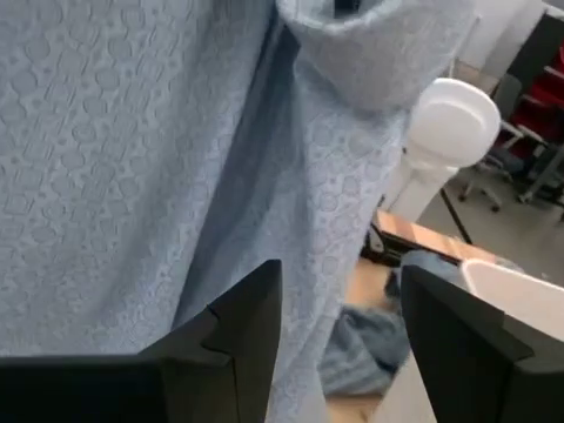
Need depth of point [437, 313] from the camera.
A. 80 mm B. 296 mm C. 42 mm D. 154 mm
A.

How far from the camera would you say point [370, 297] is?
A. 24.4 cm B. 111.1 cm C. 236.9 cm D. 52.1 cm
D.

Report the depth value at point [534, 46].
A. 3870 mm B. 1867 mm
A.

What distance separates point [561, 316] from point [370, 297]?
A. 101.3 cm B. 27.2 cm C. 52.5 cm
B.

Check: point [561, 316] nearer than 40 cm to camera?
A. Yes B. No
A.

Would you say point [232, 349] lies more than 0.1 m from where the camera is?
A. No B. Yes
A.

